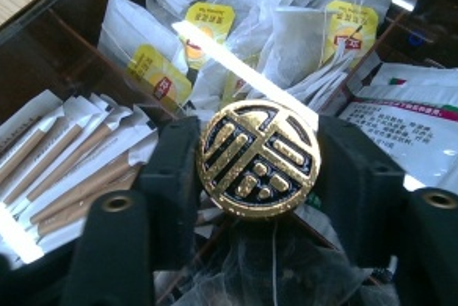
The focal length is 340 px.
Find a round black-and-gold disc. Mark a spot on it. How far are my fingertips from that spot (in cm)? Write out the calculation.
Where the fingertips would meet: at (256, 137), depth ≈ 11.2 cm
Round black-and-gold disc: at (259, 153), depth ≈ 8.6 cm
Ahead = object depth − fingertip depth = 8.6 − 11.2 = -2.6 cm
Right of the fingertips ≈ -0.1 cm
Down from the fingertips ≈ 0.2 cm
Total distance = √(ahead² + right² + down²) = √((-2.6)² + (-0.1)² + 0.2²) = 2.6 cm
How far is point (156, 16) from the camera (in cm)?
16.6
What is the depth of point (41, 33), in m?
0.156
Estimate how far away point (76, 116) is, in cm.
15.8
